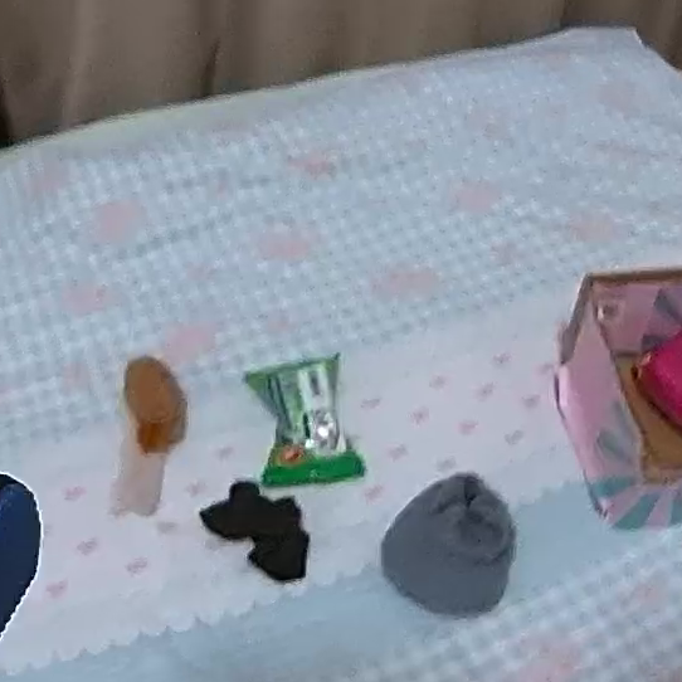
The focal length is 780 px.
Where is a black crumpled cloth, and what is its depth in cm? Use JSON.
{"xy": [259, 530], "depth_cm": 52.1}
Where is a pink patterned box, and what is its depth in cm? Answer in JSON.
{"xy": [618, 487], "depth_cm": 53.3}
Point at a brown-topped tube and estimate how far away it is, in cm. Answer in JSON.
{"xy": [151, 430], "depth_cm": 56.6}
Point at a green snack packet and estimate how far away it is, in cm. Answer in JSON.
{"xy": [306, 424], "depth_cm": 57.1}
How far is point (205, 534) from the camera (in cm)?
54.0
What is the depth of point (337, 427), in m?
0.58
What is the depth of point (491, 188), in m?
0.82
